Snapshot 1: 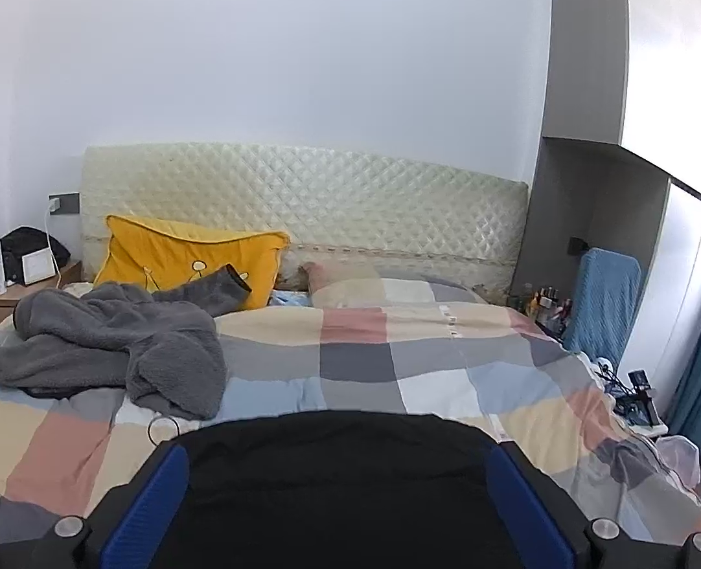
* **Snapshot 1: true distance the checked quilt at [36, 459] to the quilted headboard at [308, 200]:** 3.8 ft
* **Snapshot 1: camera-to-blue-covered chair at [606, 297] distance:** 4.1 ft
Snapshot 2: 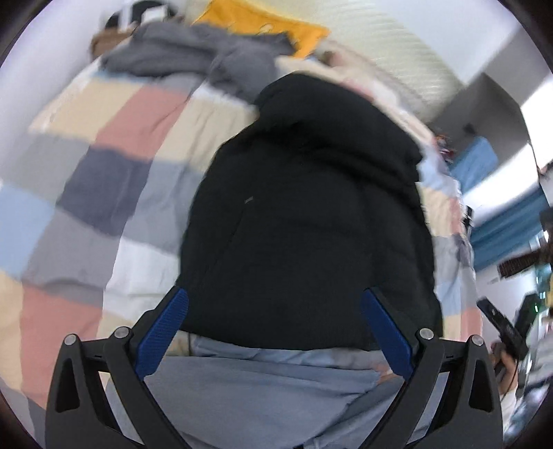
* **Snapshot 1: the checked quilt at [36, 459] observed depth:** 1.5 ft
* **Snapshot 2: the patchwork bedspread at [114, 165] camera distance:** 1.0 ft
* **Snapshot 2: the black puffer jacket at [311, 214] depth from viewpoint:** 1.1 ft
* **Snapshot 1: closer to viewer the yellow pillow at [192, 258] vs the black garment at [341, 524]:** the black garment
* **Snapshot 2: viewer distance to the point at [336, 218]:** 1.1 ft
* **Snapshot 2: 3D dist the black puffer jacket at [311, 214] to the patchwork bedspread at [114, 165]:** 1.2 ft
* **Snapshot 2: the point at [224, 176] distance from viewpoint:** 1.1 ft
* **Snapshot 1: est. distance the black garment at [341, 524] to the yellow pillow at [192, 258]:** 3.5 ft
